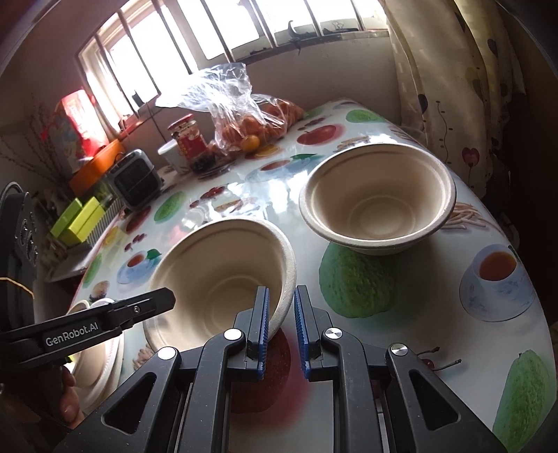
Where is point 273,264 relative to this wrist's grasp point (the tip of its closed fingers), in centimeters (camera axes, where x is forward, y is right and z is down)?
(3.5, -0.5, -1.5)

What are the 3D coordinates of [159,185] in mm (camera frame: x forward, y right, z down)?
(490, -310, -135)

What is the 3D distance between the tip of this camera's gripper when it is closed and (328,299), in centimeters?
5.0

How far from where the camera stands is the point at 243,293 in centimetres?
18.5

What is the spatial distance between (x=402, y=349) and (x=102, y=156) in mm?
897

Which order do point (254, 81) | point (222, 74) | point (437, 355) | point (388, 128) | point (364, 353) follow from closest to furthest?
point (364, 353)
point (437, 355)
point (388, 128)
point (222, 74)
point (254, 81)

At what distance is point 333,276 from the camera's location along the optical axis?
0.171 meters

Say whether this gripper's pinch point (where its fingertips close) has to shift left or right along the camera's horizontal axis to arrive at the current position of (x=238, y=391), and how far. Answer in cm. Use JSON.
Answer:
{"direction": "left", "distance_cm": 3.1}

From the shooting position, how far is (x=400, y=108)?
0.524 metres

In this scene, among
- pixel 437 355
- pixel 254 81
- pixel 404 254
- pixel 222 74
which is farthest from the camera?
pixel 254 81

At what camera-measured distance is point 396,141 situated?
0.263m

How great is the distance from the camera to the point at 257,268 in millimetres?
182

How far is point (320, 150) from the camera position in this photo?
331mm

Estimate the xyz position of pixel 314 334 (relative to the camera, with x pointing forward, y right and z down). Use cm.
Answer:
(7.9, 1.4, 3.9)

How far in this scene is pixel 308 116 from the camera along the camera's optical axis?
1.596ft

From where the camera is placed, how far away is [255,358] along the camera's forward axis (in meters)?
0.071

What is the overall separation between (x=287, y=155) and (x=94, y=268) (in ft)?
1.652

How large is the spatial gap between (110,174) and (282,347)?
524 millimetres

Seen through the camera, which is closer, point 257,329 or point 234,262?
point 257,329

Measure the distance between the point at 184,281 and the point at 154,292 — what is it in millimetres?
46

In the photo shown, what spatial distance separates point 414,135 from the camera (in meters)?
0.494

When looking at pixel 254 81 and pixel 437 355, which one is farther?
pixel 254 81

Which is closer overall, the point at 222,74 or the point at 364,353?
the point at 364,353

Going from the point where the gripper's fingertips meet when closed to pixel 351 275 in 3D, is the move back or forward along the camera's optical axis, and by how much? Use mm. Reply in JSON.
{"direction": "forward", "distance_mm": 37}

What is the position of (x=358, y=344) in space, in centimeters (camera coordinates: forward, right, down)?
(7.1, 3.1, 4.1)

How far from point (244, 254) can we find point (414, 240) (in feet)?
0.447

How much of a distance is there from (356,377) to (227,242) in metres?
0.159
